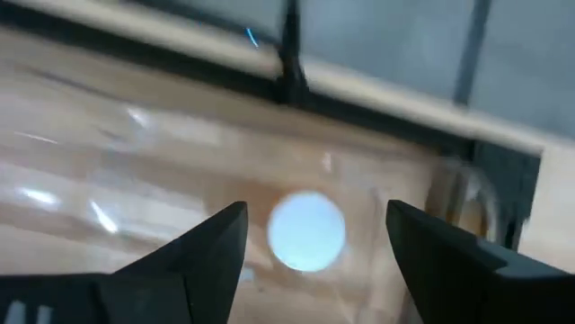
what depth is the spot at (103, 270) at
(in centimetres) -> It's 22.2 centimetres away.
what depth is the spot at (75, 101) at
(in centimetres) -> It's 22.6 centimetres away.
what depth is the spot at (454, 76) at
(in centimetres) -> It's 24.0 centimetres away.
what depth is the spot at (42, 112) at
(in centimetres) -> It's 22.4 centimetres away.
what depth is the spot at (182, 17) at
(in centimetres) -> It's 23.7 centimetres away.
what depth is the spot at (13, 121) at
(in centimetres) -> It's 22.2 centimetres away.
